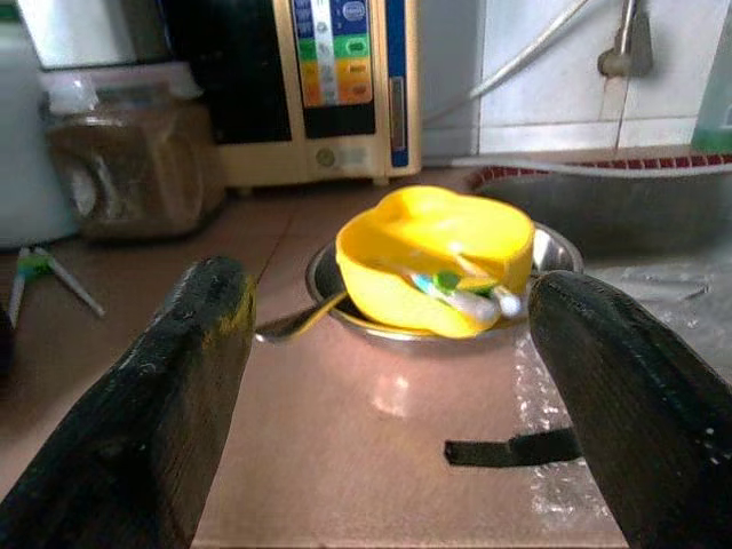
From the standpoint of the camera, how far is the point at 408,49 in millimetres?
442

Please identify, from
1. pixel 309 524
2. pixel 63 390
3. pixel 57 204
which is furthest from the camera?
pixel 57 204

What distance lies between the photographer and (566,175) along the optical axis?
0.572m

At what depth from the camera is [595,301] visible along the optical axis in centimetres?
8.5

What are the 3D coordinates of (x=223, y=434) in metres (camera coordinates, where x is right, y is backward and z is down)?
(-0.027, -0.084, 0.029)

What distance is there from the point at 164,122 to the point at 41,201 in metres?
0.148

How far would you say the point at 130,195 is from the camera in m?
0.393

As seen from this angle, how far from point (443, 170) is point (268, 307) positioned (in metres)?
0.346

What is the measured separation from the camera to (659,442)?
0.064m

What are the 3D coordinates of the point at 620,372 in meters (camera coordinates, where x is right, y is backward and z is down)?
(0.039, -0.072, 0.016)

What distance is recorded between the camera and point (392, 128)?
0.475 meters

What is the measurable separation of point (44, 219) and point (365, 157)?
0.313 metres

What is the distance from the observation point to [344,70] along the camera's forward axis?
446 millimetres

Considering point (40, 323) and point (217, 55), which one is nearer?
point (40, 323)

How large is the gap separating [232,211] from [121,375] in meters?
0.442

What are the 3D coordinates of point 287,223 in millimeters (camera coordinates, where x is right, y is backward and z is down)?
(-82, -455, -49)

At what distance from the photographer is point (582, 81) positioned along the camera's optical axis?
0.608 m

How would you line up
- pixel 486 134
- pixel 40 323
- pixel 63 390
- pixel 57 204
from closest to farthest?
1. pixel 63 390
2. pixel 40 323
3. pixel 57 204
4. pixel 486 134

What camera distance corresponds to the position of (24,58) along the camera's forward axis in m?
0.379

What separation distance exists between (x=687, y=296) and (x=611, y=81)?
1.516 feet

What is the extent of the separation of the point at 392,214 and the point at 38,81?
1.080 ft

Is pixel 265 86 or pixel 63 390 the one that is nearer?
pixel 63 390

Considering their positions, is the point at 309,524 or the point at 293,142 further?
the point at 293,142
